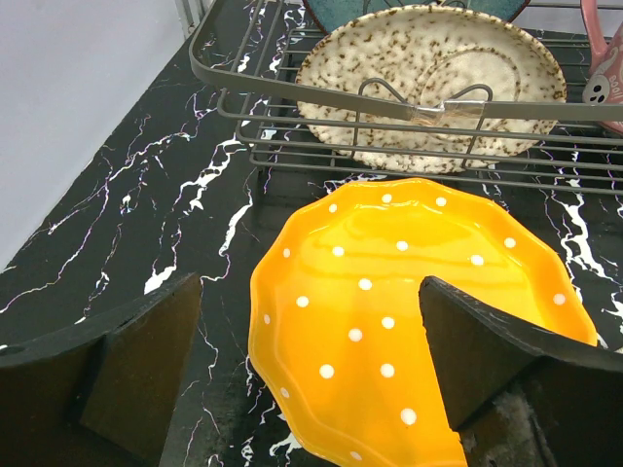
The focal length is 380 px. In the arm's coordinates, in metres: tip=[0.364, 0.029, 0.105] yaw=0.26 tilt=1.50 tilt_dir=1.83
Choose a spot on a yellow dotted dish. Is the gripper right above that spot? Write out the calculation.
Yellow dotted dish: at (338, 347)
Going straight down, the gripper lands at: (311, 358)
Error right in the picture ≈ 0.015 m
Error up in the picture ≈ 0.006 m
Picture right, in the arm's axes = (cos(yaw), sin(yaw)) = (cos(0.26), sin(0.26)) = (0.966, 0.257)
Picture up, in the arm's axes = (-sin(yaw), cos(yaw)) = (-0.257, 0.966)
Move = error right × picture right + error up × picture up = 0.015 × (0.966, 0.257) + 0.006 × (-0.257, 0.966) = (0.013, 0.010) m
Goal = tip + move = (0.364, 0.029) + (0.013, 0.010) = (0.377, 0.039) m
Length of the move = √(0.013² + 0.010²) = 0.016 m
Lined up (within 0.02 m)? 0.016 < 0.02, so yes
